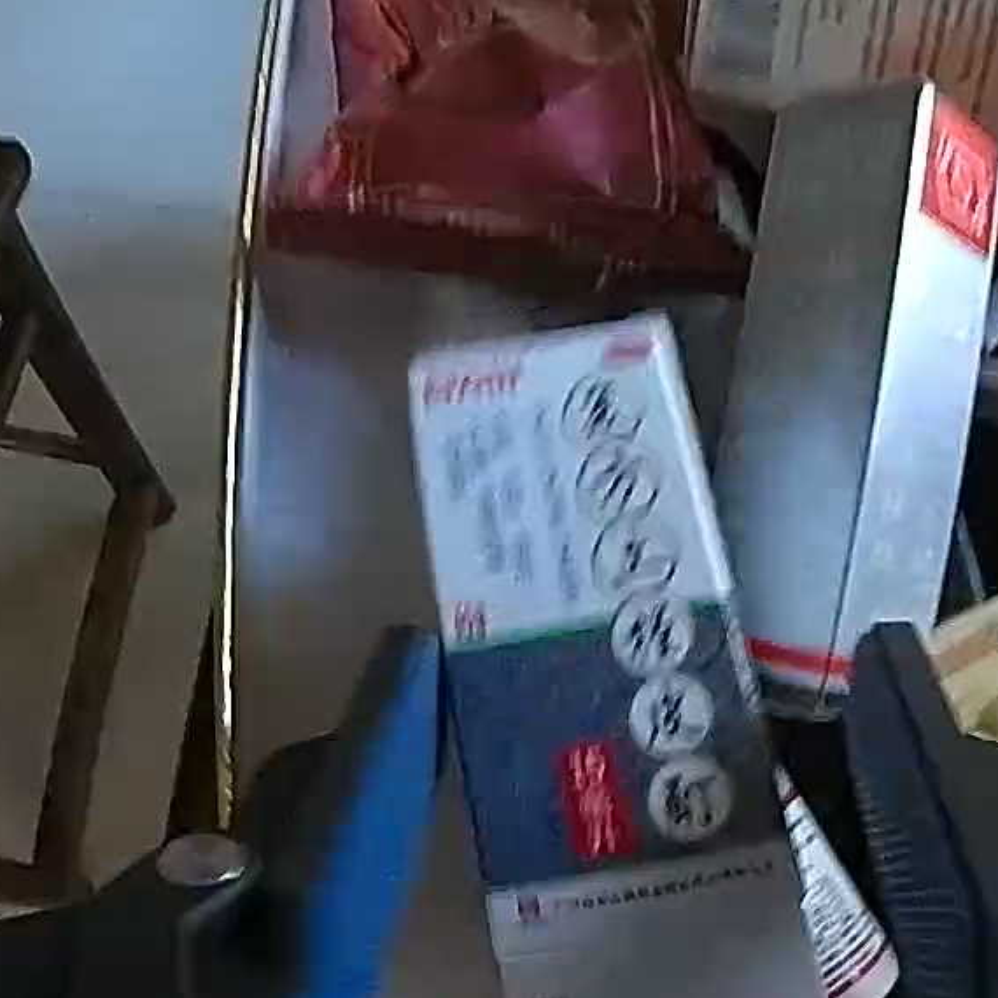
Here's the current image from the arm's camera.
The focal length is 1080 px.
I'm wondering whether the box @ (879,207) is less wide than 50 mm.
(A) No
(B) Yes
(B) Yes
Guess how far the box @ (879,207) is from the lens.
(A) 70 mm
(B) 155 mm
(B) 155 mm
